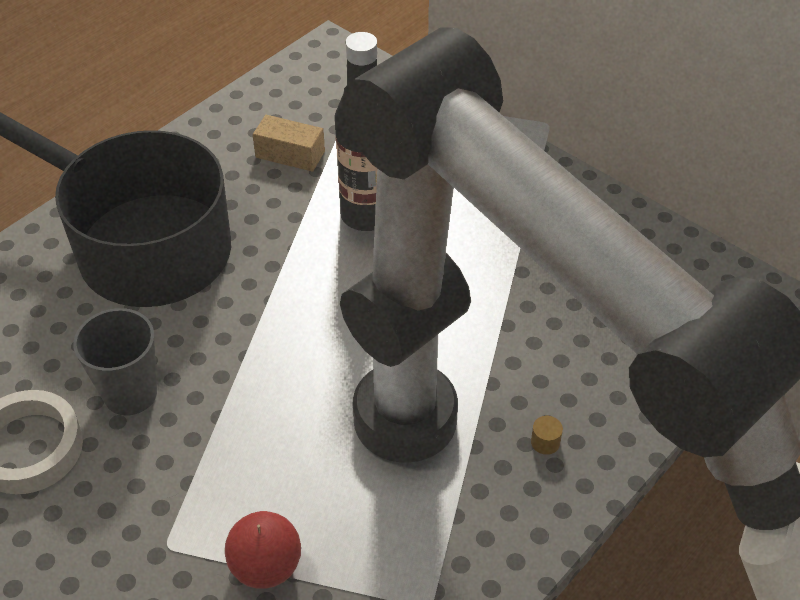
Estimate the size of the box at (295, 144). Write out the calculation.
True span ≈ 8.3 cm
Edges: (253, 134), (324, 151)
Span in the image = sqrt((324 - 253)^2 + (151 - 134)^2) = 73 px
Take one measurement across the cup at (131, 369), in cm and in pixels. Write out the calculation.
True span ≈ 9.9 cm
Edges: (98, 313), (151, 402)
Span in the image = sqrt((151 - 98)^2 + (402 - 313)^2) = 104 px
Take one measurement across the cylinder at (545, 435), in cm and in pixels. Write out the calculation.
True span ≈ 3.4 cm
Edges: (543, 453), (549, 416)
Span in the image = sqrt((549 - 543)^2 + (453 - 416)^2) = 37 px
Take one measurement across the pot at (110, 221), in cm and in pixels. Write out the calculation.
True span ≈ 17.7 cm
Edges: (102, 296), (120, 134)
Span in the image = sqrt((120 - 102)^2 + (296 - 134)^2) = 163 px
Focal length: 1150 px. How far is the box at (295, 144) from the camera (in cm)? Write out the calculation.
Depth = focal length * true span / span in the image = 1150 * 8.3 / 73 = 130.8 cm
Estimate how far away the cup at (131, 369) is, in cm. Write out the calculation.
Depth = focal length * true span / span in the image = 1150 * 9.9 / 104 = 109.5 cm
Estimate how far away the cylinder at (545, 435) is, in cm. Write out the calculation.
Depth = focal length * true span / span in the image = 1150 * 3.4 / 37 = 105.7 cm
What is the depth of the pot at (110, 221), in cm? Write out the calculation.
Depth = focal length * true span / span in the image = 1150 * 17.7 / 163 = 124.9 cm
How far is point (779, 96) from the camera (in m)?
1.371
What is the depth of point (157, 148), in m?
1.248
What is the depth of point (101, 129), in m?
2.334
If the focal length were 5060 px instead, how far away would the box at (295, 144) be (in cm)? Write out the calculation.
Depth = focal length * true span / span in the image = 5060 * 8.3 / 73 = 575.3 cm
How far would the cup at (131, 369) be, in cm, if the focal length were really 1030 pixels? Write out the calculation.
Depth = focal length * true span / span in the image = 1030 * 9.9 / 104 = 98.0 cm
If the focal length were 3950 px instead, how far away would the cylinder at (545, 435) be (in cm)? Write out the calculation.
Depth = focal length * true span / span in the image = 3950 * 3.4 / 37 = 363.0 cm
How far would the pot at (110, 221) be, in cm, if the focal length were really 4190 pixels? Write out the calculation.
Depth = focal length * true span / span in the image = 4190 * 17.7 / 163 = 455.0 cm
